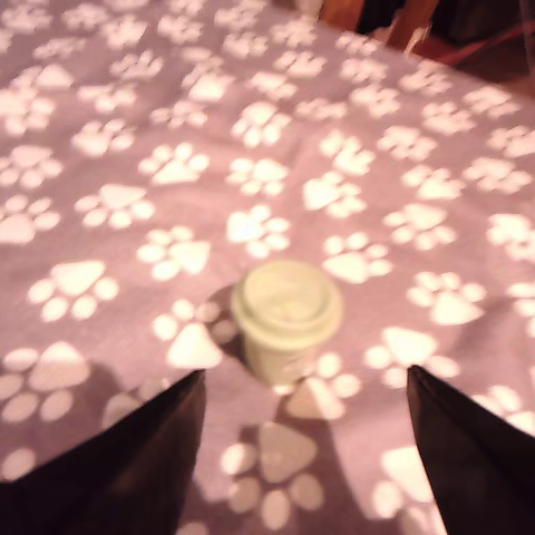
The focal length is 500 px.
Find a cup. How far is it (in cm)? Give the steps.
Location: (287, 305)
Endpoints: (243, 333), (341, 305)
Size in the image = √((341 − 243)² + (333 − 305)²) = 102 px
True size ≈ 3.3 cm
Depth = focal length × true size / size in the image = 500 × 3.3 / 102 = 16.2 cm
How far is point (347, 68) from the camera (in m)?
0.352
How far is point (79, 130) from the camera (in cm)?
27.5
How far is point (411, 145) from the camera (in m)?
0.296
